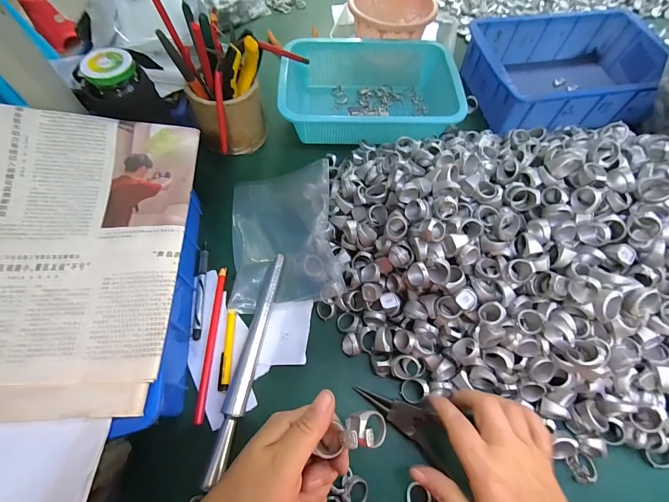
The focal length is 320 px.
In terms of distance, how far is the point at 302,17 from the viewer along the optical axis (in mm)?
681

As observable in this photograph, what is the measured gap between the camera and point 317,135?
48.1 centimetres

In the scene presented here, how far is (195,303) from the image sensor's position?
0.371 m

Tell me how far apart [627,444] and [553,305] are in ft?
0.495

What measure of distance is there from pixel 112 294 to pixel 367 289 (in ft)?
0.782

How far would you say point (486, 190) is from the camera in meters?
0.368

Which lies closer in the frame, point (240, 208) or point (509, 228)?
point (509, 228)

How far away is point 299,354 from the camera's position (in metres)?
0.338

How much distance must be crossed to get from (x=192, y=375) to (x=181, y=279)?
0.352ft

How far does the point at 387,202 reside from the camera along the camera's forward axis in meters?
0.376

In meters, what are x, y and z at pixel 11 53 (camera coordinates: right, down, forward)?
(-0.281, -0.172, 0.278)

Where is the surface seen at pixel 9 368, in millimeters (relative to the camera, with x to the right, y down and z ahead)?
(-254, 92, 250)

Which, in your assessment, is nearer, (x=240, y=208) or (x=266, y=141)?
(x=240, y=208)

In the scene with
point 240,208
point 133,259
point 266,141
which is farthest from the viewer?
point 266,141

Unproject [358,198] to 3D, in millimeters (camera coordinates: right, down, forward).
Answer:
(29, -64, 388)

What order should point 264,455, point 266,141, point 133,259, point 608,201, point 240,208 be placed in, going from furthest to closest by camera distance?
point 266,141, point 240,208, point 608,201, point 133,259, point 264,455

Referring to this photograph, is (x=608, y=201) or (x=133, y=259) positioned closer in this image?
(x=133, y=259)

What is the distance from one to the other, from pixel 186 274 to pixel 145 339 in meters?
0.131

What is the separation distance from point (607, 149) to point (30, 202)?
0.590 meters

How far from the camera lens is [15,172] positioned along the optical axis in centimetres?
30.1

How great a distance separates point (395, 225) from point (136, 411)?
0.282 meters

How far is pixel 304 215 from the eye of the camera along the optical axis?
430 mm

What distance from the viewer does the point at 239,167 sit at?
48.0cm
